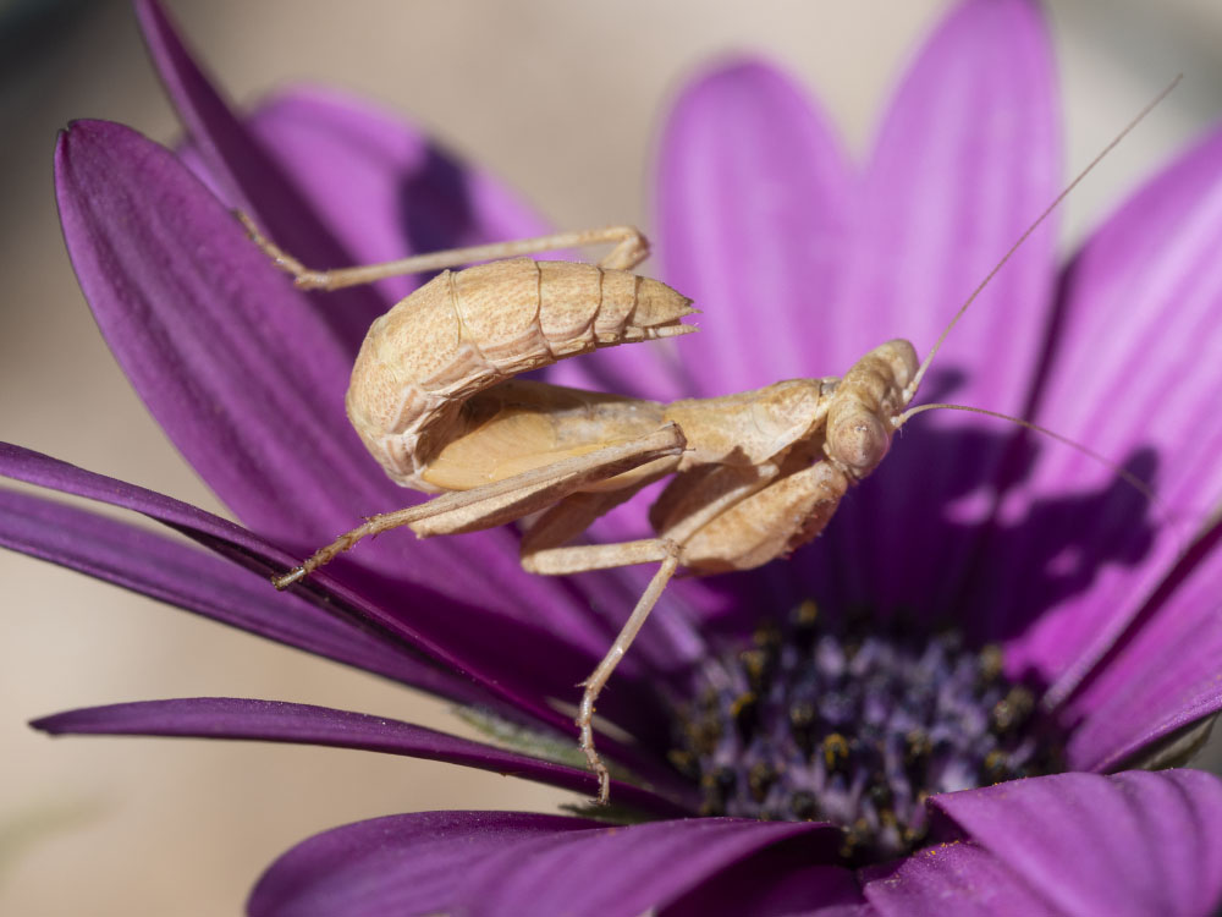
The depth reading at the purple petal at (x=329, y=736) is 2 inches.
